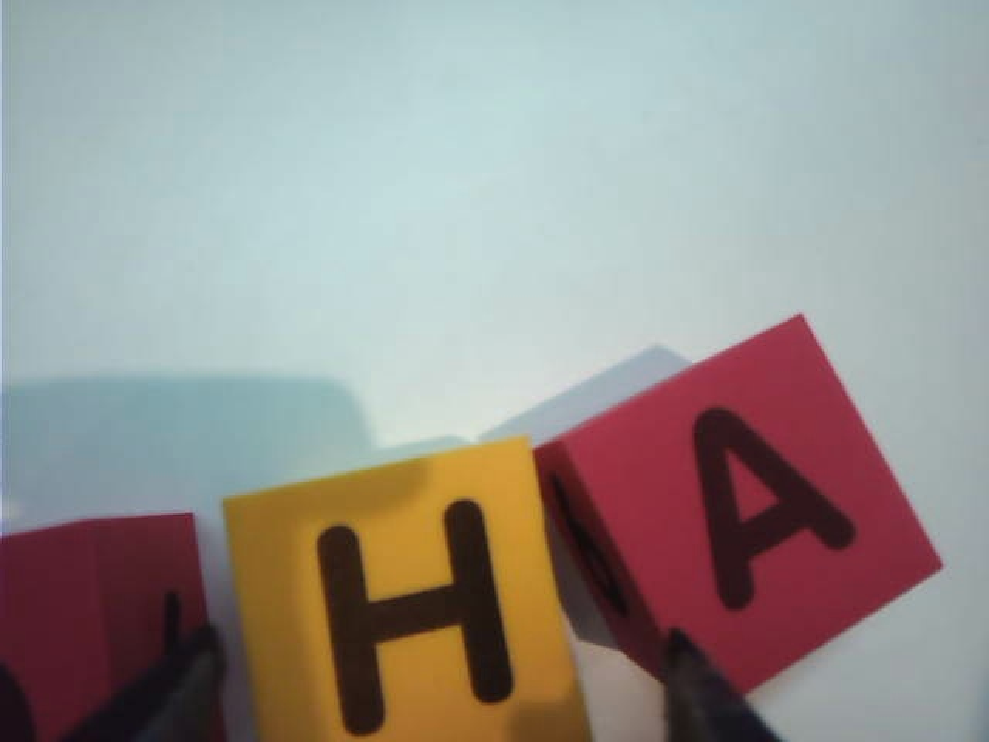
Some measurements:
The red block located at [730, 506] appears at a camera distance of 11.7 cm.
The gripper's vertical error to the red block located at [730, 506], expressed in its own frame, is 0.3 cm up.
Depth-wise, along the approach, the yellow block located at [373, 645] lies in front of the fingers by 0.9 cm.
I need to move sideways to line up with the red block located at [730, 506], and the move is 4.6 cm to the right.
